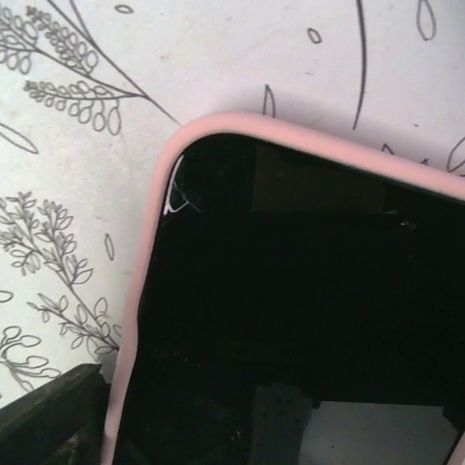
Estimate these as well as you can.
If I push the phone from its left side, will it move away from the centre or toward the centre of the photo?
A: toward the centre
B: away from the centre
=> B
Should the operator aim the camera further right or left to frame the phone in the middle?
A: right
B: left
=> A
